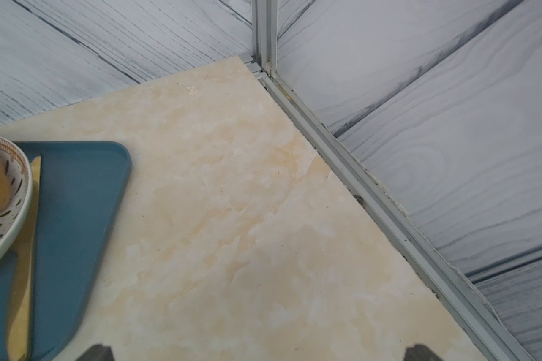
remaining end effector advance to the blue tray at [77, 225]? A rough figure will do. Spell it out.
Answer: one hundred sixty-six millimetres
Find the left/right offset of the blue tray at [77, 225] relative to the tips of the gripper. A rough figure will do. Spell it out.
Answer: one hundred eighty-seven millimetres to the left
